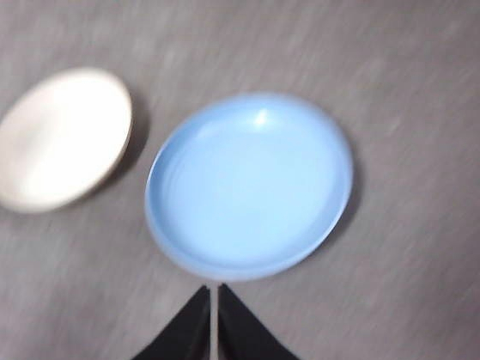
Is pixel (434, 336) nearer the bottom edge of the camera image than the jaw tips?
Yes
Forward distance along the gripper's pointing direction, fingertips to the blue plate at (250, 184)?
Around 26.9 centimetres
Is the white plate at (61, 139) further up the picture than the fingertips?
Yes
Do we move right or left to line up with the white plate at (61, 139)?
Left
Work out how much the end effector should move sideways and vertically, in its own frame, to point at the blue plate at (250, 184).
3.8 centimetres to the right, 5.0 centimetres down
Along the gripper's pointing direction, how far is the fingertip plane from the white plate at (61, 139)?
Around 38.8 centimetres
